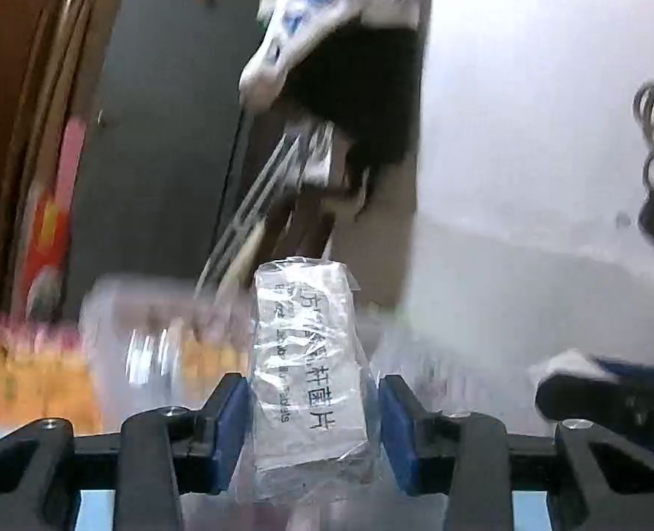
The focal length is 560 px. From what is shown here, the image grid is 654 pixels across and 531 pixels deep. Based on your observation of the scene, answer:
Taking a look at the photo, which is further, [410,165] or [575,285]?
[410,165]

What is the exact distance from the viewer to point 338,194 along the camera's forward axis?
1560mm

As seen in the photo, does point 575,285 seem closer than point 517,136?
Yes

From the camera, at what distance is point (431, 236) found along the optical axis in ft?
4.478

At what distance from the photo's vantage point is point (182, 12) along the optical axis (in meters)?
2.494

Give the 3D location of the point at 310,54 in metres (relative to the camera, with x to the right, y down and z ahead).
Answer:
(-0.038, -0.518, 1.289)

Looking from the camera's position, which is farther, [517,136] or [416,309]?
[416,309]

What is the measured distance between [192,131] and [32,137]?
814 millimetres

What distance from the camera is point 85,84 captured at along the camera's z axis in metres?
2.431

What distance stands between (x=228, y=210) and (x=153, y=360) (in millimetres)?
2591

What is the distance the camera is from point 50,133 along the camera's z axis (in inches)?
92.86

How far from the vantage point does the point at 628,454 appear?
0.085 metres

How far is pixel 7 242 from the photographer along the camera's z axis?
7.236 ft

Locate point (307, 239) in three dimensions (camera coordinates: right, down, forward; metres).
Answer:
(-0.063, -0.085, 1.796)

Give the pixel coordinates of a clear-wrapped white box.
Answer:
[307, 374]

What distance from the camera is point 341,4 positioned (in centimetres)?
122.9

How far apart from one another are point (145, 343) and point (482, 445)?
291 mm

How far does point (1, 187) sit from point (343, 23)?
1632 millimetres
